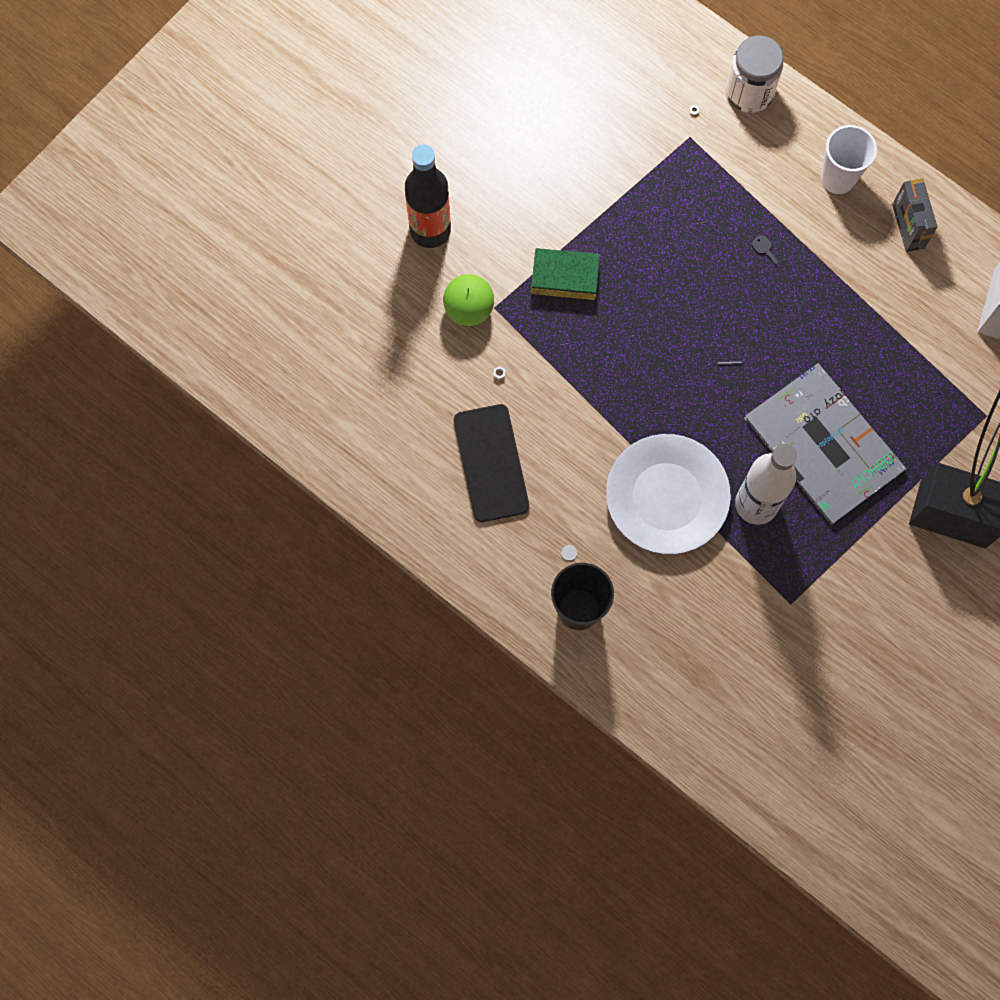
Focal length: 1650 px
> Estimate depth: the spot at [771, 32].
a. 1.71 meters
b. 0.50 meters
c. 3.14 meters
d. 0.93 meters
c
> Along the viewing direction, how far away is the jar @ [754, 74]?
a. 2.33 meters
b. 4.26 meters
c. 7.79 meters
a
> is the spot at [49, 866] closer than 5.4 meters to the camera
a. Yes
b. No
a
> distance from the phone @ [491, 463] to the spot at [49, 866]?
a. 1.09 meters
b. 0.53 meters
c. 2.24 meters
a
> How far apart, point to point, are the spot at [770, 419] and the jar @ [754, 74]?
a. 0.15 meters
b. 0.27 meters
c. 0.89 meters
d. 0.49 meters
d
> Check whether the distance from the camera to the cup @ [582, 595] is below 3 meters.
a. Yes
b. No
a
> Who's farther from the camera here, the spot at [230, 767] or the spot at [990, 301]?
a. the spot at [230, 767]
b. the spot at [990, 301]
a
